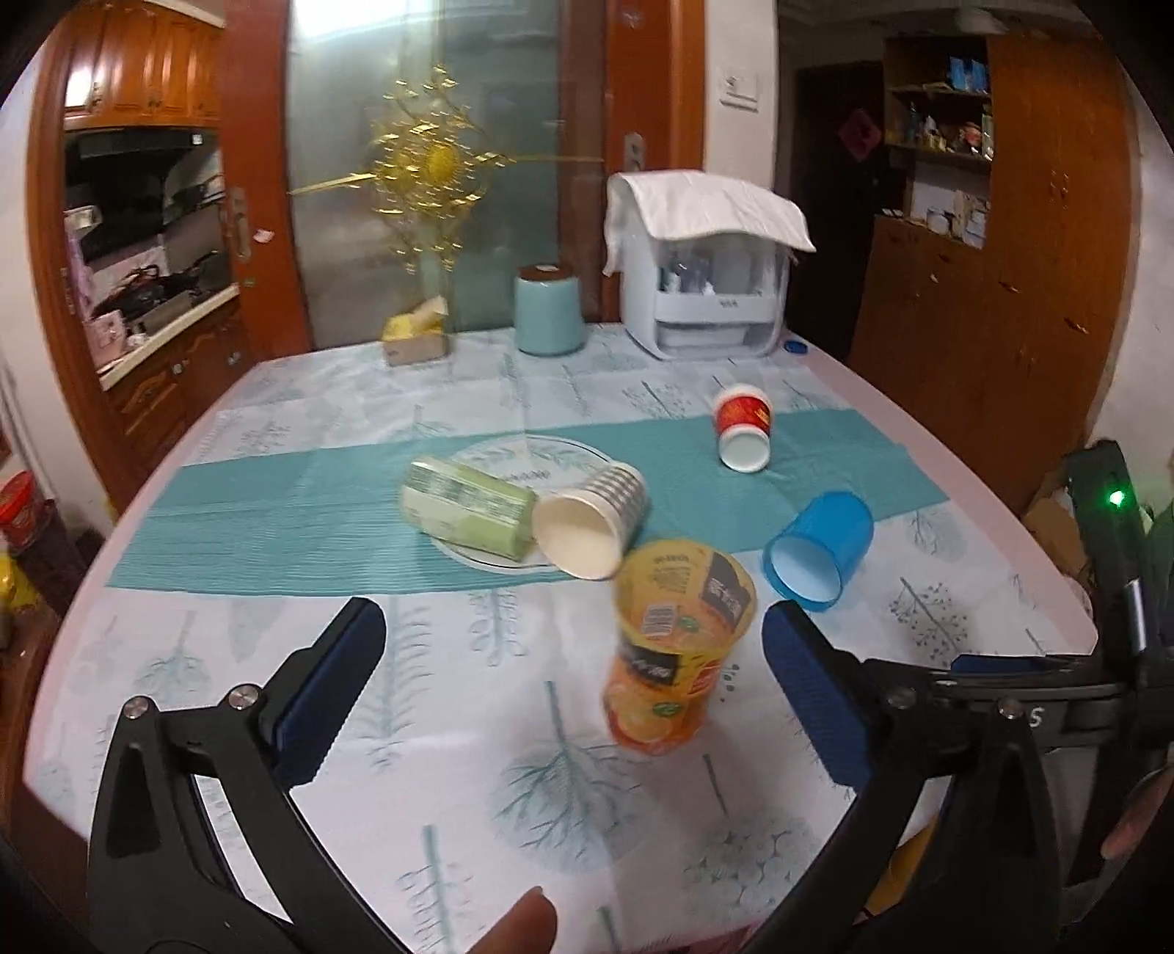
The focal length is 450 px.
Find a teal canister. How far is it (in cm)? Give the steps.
Pixel: (547, 312)
Endpoints: (514, 310), (581, 310)
Apparent size = 581 − 514 = 67 px
Real size ≈ 10.7 cm
Depth = focal length × real size / apparent size = 450 × 10.7 / 67 = 71.9 cm
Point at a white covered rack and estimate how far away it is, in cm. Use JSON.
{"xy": [705, 272], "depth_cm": 65.4}
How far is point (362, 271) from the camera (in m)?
0.756
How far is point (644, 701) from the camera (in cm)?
19.2
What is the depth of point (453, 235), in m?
0.756
